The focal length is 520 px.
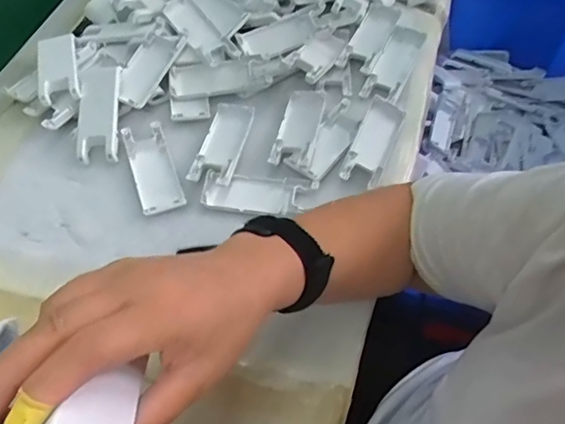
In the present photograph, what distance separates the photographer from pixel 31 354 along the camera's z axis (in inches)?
8.72

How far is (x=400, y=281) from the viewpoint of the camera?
39.4cm

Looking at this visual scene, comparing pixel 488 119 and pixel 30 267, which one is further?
pixel 488 119

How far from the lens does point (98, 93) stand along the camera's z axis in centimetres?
50.6

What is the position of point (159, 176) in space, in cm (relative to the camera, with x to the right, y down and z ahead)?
(-11.6, -3.4, 48.7)

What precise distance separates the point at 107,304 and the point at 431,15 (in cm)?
52.4

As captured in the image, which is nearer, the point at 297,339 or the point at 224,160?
the point at 297,339

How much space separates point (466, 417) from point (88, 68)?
46.8 cm

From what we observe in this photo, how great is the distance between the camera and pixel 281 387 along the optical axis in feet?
1.298

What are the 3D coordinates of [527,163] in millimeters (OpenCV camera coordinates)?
(374, -75, 787)

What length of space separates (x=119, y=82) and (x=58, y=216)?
0.145 meters

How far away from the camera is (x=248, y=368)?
1.302 ft

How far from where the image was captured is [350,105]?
1.744 feet

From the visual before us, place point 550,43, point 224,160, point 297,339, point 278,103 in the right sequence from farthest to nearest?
1. point 550,43
2. point 278,103
3. point 224,160
4. point 297,339

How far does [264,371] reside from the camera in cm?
39.8

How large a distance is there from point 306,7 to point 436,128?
31.0 cm

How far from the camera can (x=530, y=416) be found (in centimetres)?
26.4

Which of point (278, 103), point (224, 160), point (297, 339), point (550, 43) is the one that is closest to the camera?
point (297, 339)

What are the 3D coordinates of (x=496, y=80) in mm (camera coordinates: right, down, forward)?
(351, -216, 846)

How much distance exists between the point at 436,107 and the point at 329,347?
0.517 metres

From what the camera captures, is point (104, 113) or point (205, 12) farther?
point (205, 12)

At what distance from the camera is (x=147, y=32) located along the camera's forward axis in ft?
1.766

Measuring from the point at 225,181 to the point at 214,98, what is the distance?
109 millimetres
